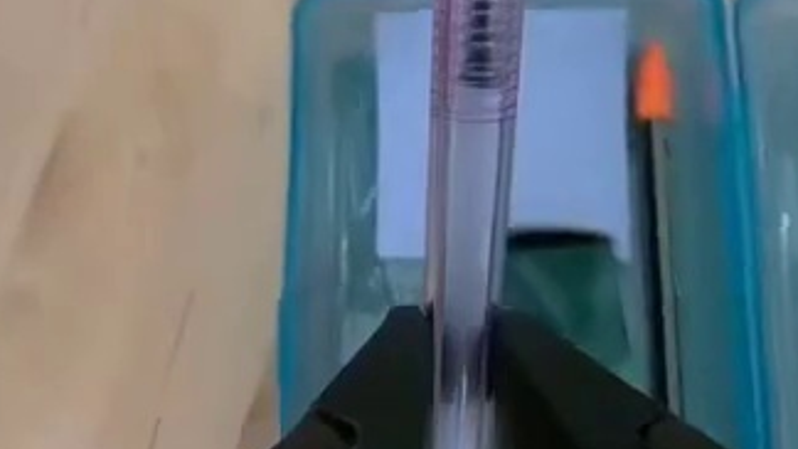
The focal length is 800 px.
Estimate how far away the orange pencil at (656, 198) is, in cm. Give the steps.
Real size ≈ 10.6 cm
Edge pixels: (653, 40), (660, 385)
Apparent size = √((660 - 653)² + (385 - 40)²) = 345 px
Depth = focal length × real size / apparent size = 800 × 10.6 / 345 = 24.6 cm
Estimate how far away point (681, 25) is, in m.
0.256
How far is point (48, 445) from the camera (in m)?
0.250
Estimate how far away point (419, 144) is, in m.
0.254
